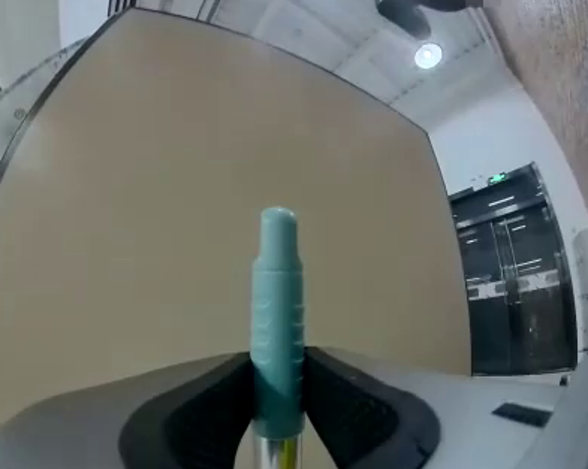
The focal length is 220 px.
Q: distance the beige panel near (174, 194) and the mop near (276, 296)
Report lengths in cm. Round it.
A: 20cm.
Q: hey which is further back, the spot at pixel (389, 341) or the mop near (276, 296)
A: The spot at pixel (389, 341).
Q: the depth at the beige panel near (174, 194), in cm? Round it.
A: 23cm.
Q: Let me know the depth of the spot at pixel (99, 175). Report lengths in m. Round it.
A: 0.20m.
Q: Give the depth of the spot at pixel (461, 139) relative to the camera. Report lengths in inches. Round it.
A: 157in.
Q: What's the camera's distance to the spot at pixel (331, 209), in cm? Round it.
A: 33cm.
